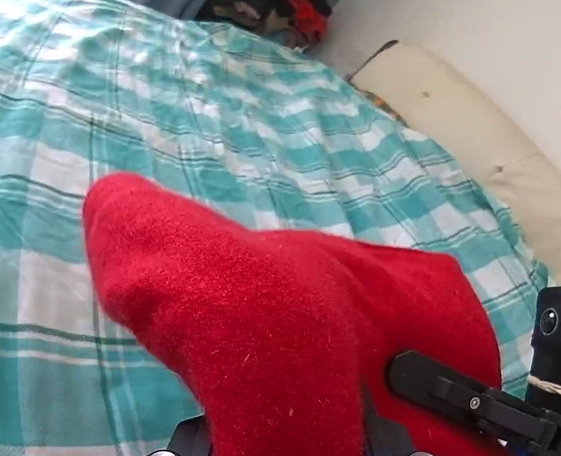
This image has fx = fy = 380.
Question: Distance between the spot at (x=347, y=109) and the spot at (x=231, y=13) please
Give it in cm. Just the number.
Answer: 115.1

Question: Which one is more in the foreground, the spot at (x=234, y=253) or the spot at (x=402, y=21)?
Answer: spot at (x=234, y=253)

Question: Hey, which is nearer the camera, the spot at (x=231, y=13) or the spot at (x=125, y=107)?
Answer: spot at (x=125, y=107)

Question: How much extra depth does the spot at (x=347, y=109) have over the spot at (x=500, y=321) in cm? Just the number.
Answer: 48.7

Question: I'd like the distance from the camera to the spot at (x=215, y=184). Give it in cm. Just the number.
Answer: 60.8

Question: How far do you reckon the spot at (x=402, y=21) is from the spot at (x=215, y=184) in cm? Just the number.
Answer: 157.6

